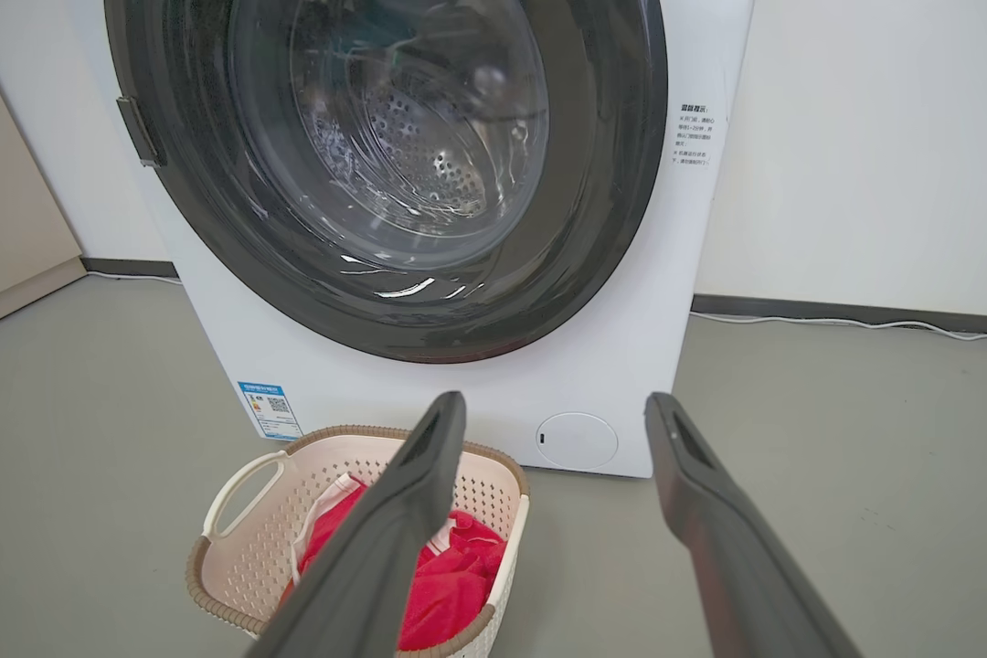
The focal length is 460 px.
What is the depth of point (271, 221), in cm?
44.6
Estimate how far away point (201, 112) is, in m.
0.394
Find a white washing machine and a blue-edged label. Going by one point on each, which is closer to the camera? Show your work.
White washing machine: at (428, 179), depth ≈ 43.3 cm
Blue-edged label: at (270, 408), depth ≈ 62.4 cm
Compare the depths: 43.3 < 62.4
Closer: white washing machine
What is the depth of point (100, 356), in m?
0.925
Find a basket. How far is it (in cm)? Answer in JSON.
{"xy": [238, 563], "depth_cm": 43.9}
